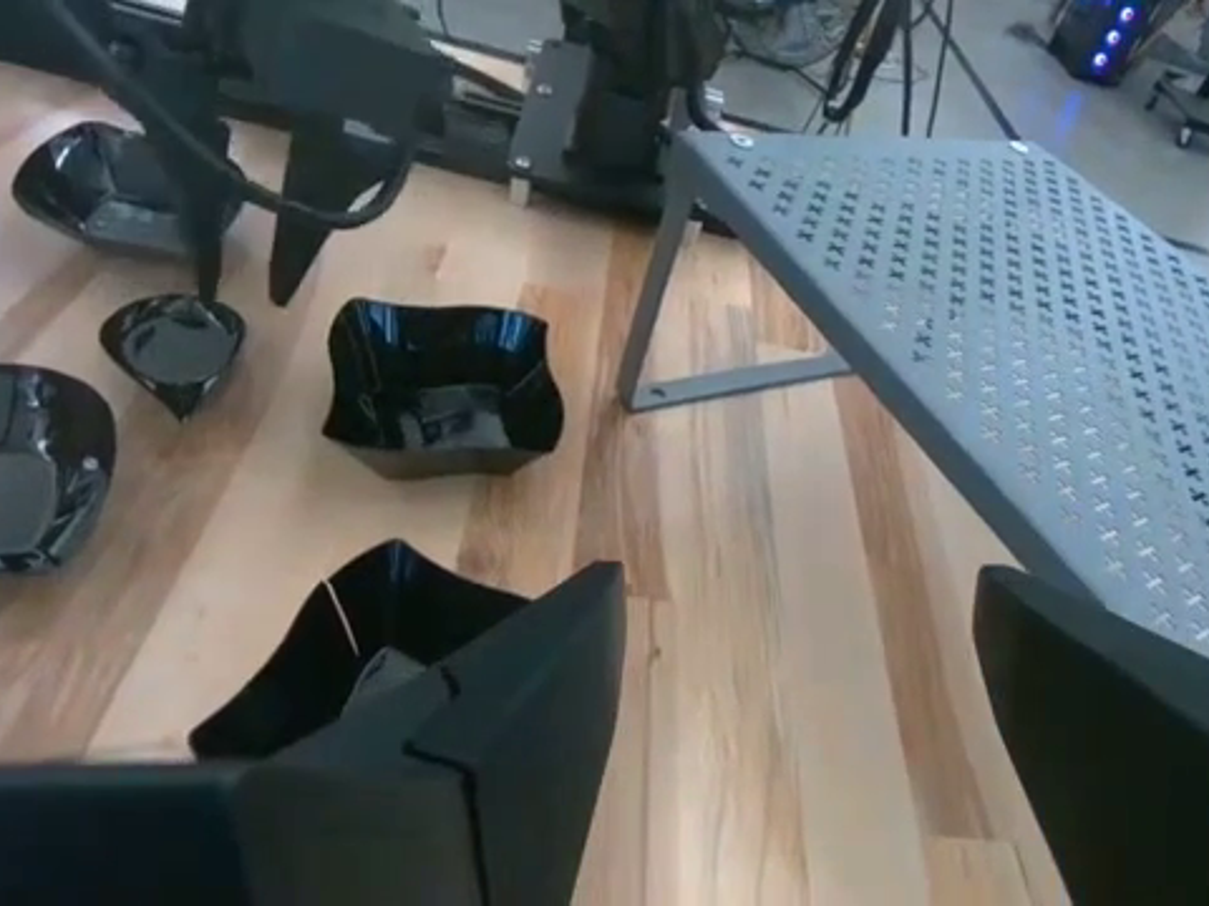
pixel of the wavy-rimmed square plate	(442, 381)
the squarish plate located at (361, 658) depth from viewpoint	272 millimetres
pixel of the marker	can't see any marker
